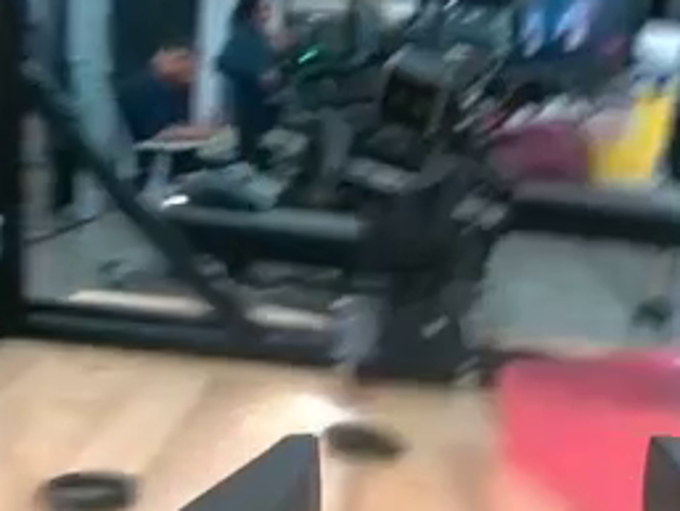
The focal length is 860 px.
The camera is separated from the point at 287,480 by 8.8 cm.
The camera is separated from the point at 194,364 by 75.7 cm.
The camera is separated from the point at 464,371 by 75.4 cm.
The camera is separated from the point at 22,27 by 73.5 cm.
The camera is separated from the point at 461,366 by 75.4 cm.
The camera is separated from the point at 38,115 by 75.0 cm.
